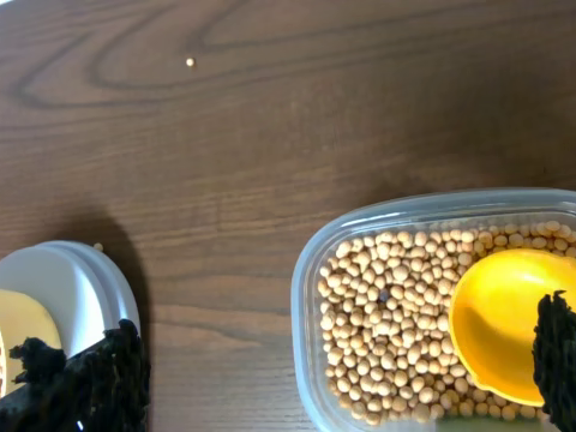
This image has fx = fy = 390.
Is the pale yellow bowl near 22,317 left or right of the robot hand? -> left
In gripper-forward terms, how far away is the pale yellow bowl near 22,317 from the tips? -> 12.2 centimeters
